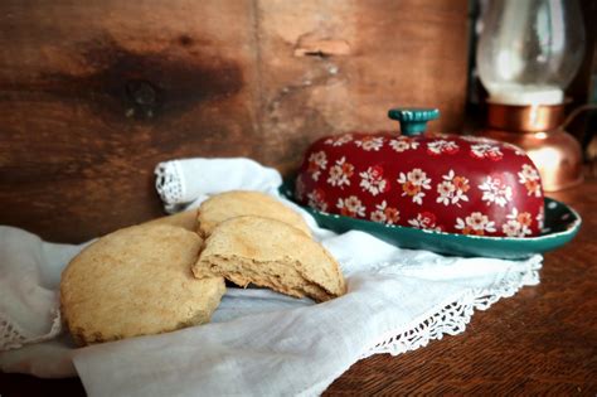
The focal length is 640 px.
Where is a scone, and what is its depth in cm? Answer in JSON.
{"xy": [136, 285], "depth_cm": 30.7}
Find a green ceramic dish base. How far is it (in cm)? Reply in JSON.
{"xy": [459, 242], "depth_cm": 38.9}
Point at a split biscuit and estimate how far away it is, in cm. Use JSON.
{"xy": [270, 258], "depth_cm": 31.7}
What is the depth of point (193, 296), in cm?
30.7
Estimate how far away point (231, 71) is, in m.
0.49
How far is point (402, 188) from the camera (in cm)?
40.7
